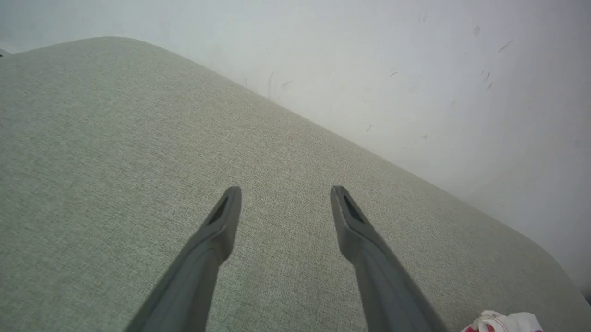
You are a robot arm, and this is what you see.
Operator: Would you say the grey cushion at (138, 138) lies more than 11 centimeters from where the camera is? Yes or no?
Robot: Yes
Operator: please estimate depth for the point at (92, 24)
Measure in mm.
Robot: 542
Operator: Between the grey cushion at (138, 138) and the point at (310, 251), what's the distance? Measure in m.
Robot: 0.197
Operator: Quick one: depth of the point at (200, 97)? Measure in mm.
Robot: 322
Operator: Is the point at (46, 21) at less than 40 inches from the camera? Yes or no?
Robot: Yes
